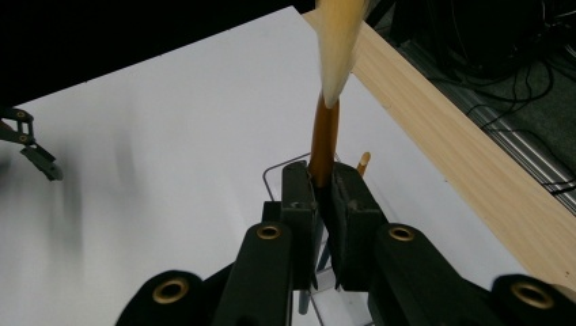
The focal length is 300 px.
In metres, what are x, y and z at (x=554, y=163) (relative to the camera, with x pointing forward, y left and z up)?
(1.163, -1.059, -0.002)

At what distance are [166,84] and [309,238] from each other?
444 mm

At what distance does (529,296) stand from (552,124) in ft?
5.343

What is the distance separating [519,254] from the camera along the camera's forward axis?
11.86 inches

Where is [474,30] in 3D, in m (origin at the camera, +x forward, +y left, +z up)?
(1.248, -0.796, 0.565)

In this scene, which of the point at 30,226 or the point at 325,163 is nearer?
the point at 325,163

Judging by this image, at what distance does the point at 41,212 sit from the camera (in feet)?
1.171

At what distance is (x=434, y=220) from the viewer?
0.304 m

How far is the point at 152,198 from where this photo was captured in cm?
35.2

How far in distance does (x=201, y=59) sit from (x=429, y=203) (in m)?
0.394

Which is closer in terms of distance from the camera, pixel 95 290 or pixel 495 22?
pixel 95 290

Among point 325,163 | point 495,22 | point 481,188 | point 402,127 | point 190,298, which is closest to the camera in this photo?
point 190,298

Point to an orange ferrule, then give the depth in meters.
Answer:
(325,133), 0.090 meters

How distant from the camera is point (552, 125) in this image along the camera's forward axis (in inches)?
49.25

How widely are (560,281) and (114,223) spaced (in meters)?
0.469

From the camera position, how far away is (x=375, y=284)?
73 millimetres

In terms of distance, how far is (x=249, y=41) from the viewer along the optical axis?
0.489 meters

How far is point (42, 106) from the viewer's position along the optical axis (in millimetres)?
450
